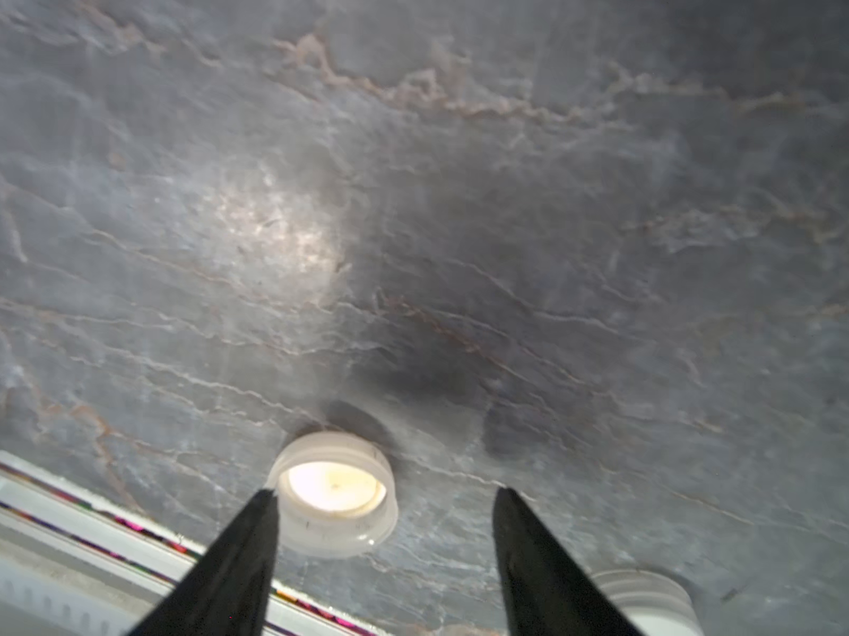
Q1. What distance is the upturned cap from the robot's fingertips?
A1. 3.2 cm

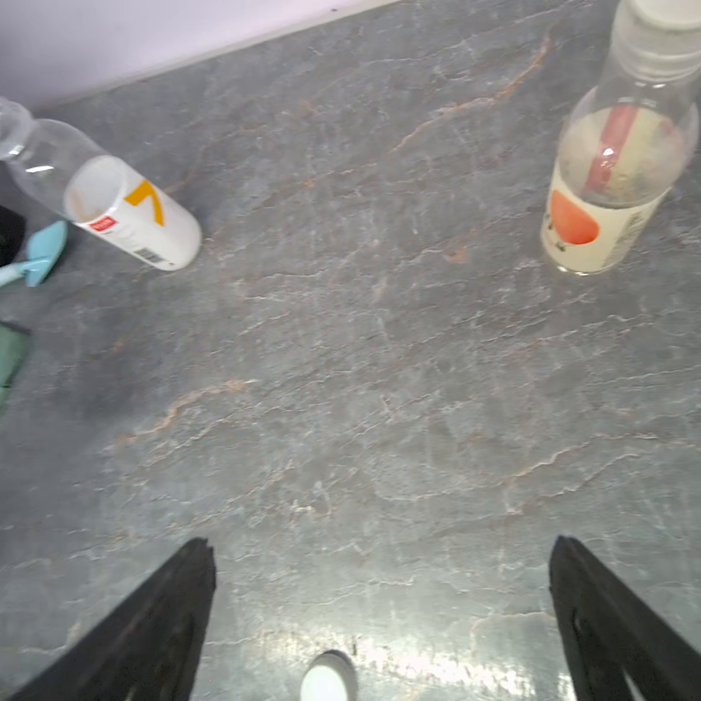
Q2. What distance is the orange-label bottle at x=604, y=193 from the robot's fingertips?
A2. 20.9 cm

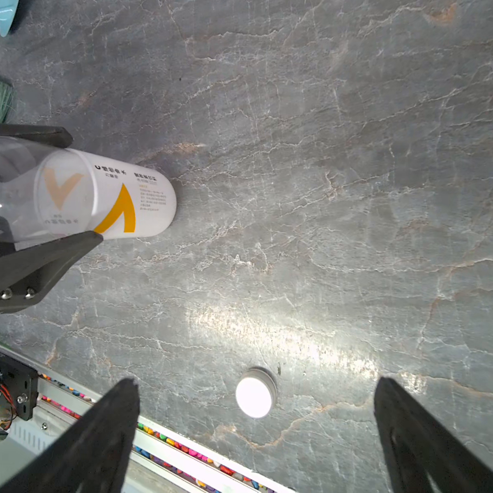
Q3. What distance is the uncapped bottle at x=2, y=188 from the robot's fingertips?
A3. 16.3 cm

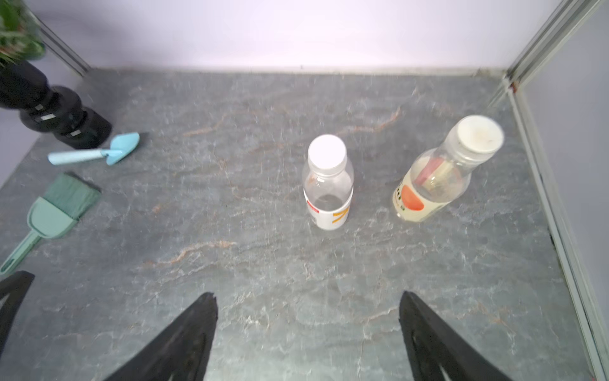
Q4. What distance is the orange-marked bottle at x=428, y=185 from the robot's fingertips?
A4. 22.5 cm

